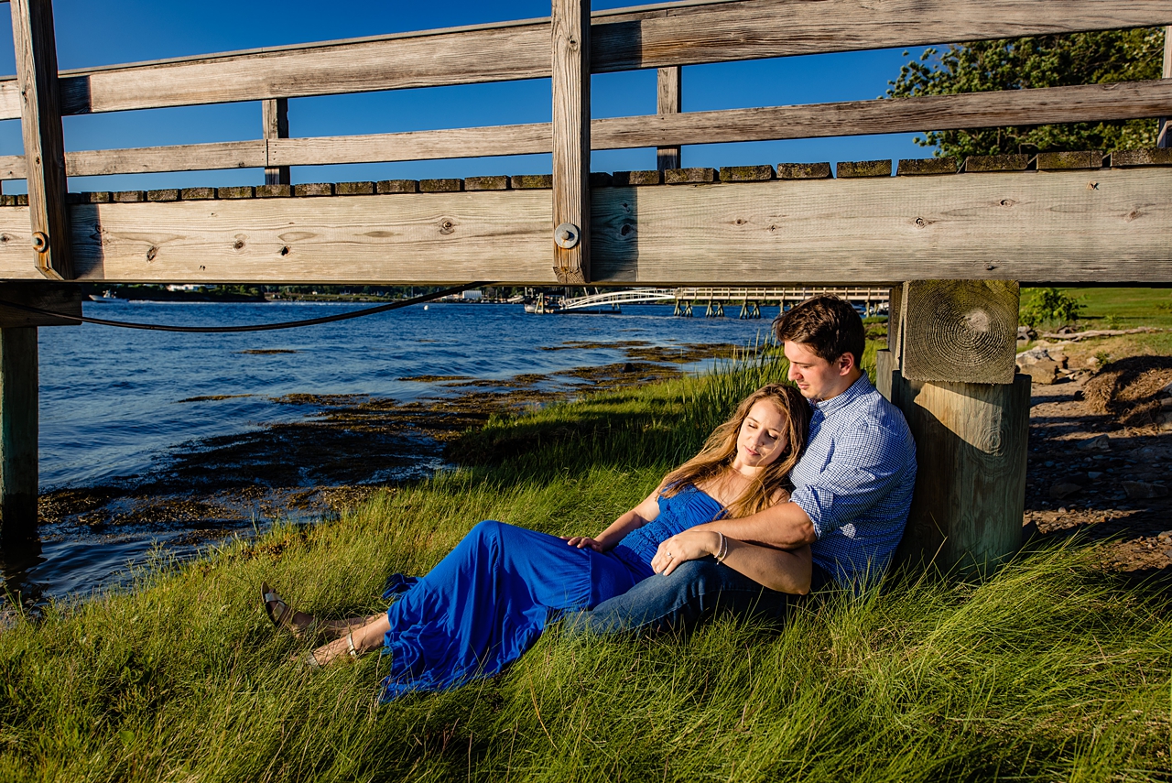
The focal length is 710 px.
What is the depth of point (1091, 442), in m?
6.918
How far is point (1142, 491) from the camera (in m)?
5.340
